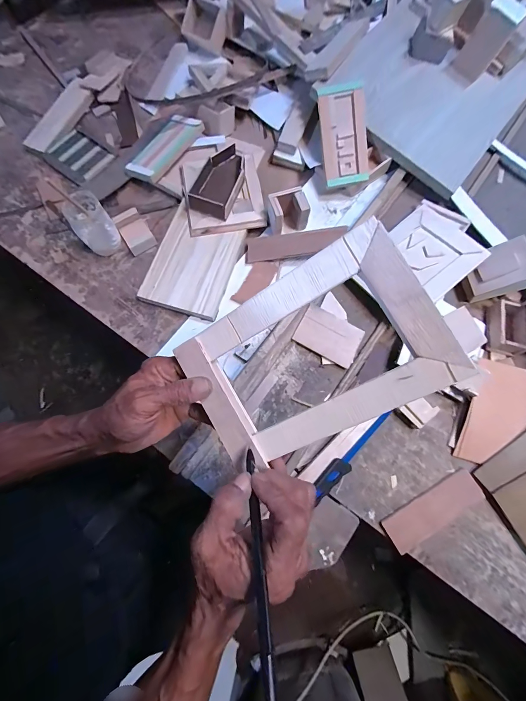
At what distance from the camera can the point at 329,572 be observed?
46.14 inches

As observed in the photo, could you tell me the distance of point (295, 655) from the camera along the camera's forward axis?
3.257 ft

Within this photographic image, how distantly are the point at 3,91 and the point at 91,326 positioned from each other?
85.2 cm

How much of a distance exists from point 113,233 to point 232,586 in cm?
56.2

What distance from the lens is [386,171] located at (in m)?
0.61

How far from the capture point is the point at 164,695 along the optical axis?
0.23m

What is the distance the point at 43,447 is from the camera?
28.0cm

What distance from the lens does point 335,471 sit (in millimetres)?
475

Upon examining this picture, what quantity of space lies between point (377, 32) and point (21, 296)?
5.148 ft

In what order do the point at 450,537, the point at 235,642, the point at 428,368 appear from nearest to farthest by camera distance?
the point at 428,368 < the point at 450,537 < the point at 235,642

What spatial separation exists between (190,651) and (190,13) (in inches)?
43.18

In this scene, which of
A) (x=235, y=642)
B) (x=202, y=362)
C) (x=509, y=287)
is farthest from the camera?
(x=235, y=642)

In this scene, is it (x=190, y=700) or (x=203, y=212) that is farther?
(x=203, y=212)

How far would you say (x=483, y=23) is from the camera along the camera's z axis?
1.826 ft

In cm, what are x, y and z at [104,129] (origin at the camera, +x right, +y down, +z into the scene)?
(-35.6, -49.8, 67.3)

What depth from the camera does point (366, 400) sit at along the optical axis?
23.4 cm

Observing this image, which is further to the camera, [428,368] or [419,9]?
[419,9]

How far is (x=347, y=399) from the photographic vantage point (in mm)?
239

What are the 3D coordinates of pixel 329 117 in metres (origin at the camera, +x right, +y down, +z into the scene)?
(0.127, -0.445, 0.572)

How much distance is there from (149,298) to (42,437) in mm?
305

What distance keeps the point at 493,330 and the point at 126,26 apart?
3.633 ft

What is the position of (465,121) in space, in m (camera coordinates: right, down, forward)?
(0.420, -0.474, 0.621)

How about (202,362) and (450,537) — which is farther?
(450,537)
